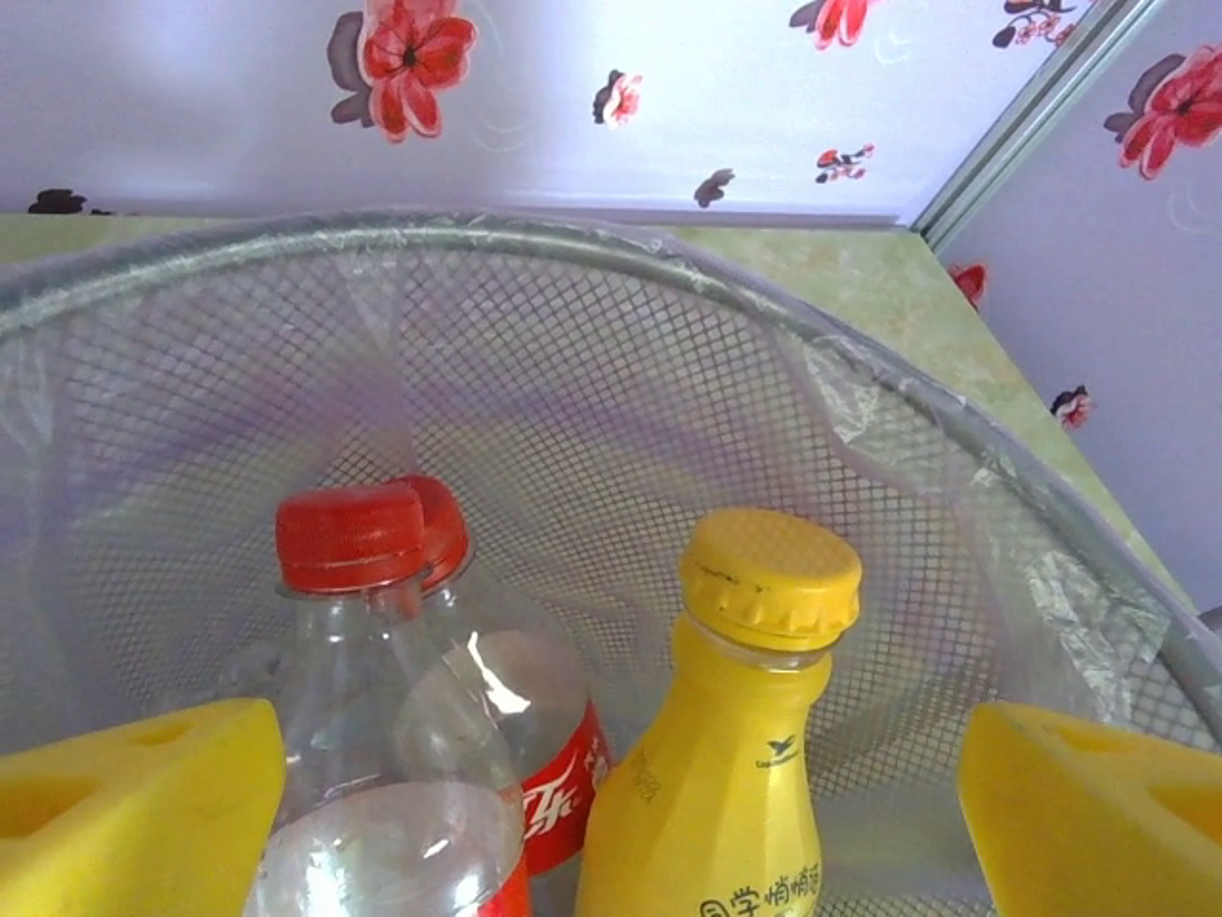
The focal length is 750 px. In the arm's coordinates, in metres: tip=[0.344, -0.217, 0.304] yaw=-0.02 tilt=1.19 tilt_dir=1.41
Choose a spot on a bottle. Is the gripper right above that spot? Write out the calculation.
Bottle: at (701, 822)
Where the gripper would land: (483, 824)
Gap right in the picture ~ 0.058 m
Gap up in the picture ~ 0.008 m
Picture right, in the arm's axes = (cos(yaw), sin(yaw)) = (cos(-0.02), sin(-0.02)) = (1.000, -0.020)
Picture up, in the arm's axes = (-sin(yaw), cos(yaw)) = (0.020, 1.000)
Move = gap right * picture right + gap up * picture up = 0.058 * (1.000, -0.020) + 0.008 * (0.020, 1.000) = (0.058, 0.007) m
Target = tip + move = (0.344, -0.217) + (0.058, 0.007) = (0.402, -0.210) m
Distance to move = sqrt(0.058**2 + 0.007**2) = 0.058 m
Lined up (within 0.02 m)? 0.058 >= 0.02, so no
